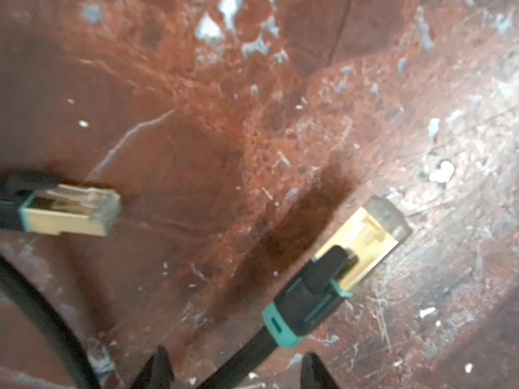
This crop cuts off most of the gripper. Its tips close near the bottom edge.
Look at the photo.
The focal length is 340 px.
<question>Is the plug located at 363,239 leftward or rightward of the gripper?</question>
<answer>right</answer>
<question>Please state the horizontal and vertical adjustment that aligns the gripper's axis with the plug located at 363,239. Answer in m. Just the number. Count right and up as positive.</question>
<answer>[0.032, 0.039]</answer>
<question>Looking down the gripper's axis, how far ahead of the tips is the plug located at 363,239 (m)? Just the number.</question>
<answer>0.005</answer>
